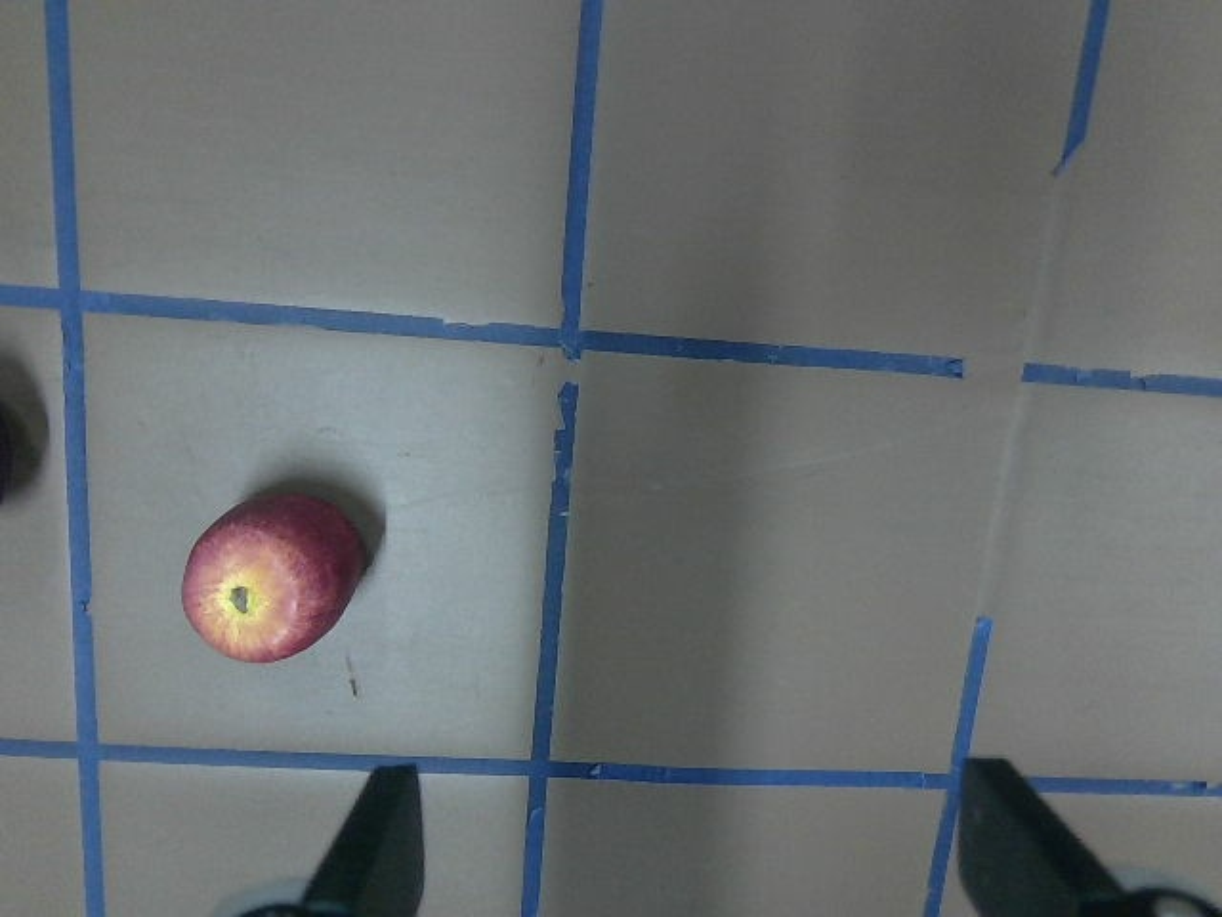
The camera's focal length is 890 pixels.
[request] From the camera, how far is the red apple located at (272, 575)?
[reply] about 39.4 cm
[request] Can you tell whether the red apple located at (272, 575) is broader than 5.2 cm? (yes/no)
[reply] yes
